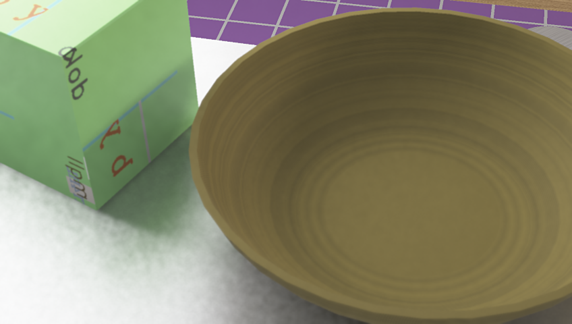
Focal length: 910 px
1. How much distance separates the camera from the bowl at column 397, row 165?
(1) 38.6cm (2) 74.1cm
1
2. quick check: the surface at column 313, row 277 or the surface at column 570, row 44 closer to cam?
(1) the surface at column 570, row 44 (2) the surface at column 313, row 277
2
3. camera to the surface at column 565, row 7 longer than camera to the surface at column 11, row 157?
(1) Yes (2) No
1
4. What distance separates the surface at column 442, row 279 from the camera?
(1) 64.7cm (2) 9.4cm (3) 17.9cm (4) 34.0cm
4
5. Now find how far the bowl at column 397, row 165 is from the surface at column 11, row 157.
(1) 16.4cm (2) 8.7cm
1
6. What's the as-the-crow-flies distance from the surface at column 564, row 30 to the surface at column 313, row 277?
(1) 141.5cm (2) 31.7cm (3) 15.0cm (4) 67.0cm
4
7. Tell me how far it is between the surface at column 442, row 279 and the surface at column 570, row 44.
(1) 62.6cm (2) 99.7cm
1
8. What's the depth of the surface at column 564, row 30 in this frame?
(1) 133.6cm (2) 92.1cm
2
